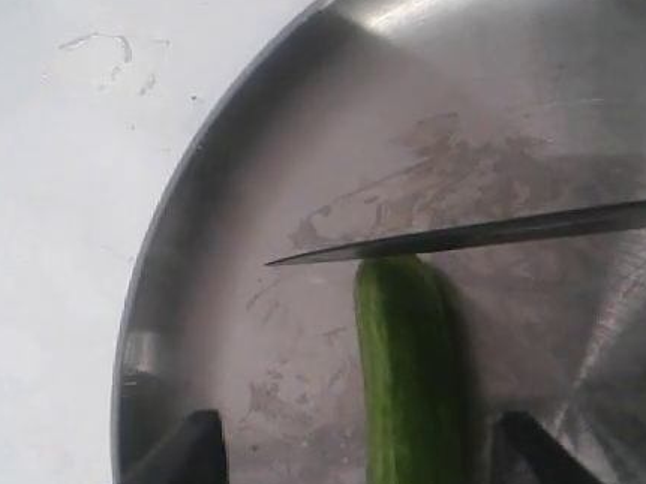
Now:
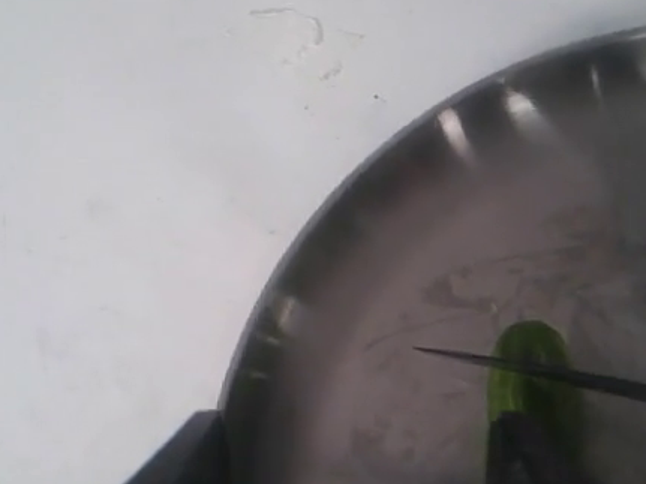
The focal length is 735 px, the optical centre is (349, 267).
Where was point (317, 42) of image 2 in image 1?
[133, 56]
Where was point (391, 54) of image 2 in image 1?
[202, 48]
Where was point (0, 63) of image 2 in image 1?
out of view
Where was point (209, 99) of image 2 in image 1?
[50, 143]
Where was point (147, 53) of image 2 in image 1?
out of view
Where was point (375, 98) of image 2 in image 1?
[197, 97]
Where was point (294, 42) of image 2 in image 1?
[113, 62]
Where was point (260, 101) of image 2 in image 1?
[96, 130]
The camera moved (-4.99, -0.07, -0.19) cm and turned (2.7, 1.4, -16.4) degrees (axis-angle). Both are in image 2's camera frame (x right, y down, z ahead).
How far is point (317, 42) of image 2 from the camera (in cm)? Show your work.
Same point in image 1: (133, 56)
Lens distortion: small
With the camera's turn undone = (133, 56) rotated by (-2.7, -1.4, 16.4) degrees = (180, 37)
Shift in x = 180 - 317 = -137 px
Pixels from centre = 180 - 349 = -169 px
Depth = (focal length · move right - pixels from centre · move ahead) / shift = (735 · (-4.99) - (-169) · (-0.19)) / (-137) = (-3667.65 - 32.11) / (-137) = -3699.76 / (-137) = 27.0 cm
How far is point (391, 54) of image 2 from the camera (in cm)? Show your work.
Same point in image 1: (202, 48)
Lens distortion: small
With the camera's turn undone = (202, 48) rotated by (-2.7, -1.4, 16.4) degrees = (248, 49)
Shift in x = 248 - 391 = -143 px
Pixels from centre = 248 - 349 = -101 px
Depth = (focal length · move right - pixels from centre · move ahead) / shift = (735 · (-4.99) - (-101) · (-0.19)) / (-143) = (-3667.65 - 19.19) / (-143) = -3686.84 / (-143) = 25.8 cm
